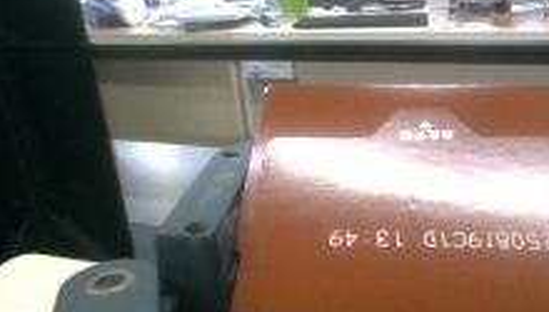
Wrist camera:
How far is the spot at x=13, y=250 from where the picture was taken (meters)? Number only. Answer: 1.638
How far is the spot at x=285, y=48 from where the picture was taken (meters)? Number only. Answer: 1.189
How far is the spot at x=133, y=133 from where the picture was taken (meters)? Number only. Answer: 2.100
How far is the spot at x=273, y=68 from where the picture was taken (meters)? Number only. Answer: 1.738
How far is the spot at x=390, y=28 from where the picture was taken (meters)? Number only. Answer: 1.587
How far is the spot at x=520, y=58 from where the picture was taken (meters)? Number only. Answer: 0.967
